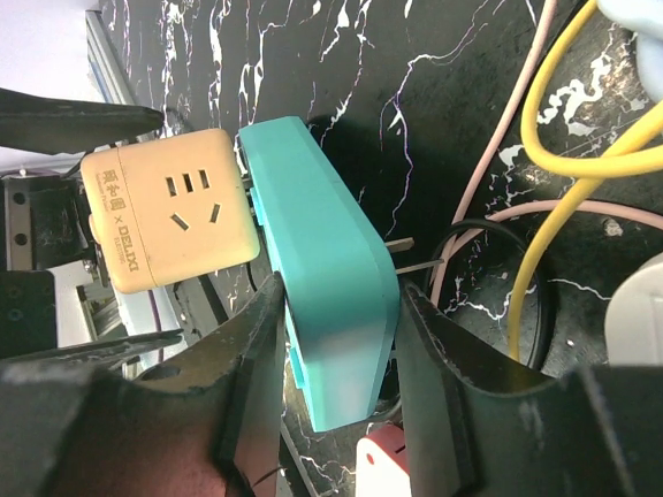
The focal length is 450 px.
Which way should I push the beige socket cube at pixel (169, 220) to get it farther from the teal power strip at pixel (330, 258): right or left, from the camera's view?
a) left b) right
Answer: a
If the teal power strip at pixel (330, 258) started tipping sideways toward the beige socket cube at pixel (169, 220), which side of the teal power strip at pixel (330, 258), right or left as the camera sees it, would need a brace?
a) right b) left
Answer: b
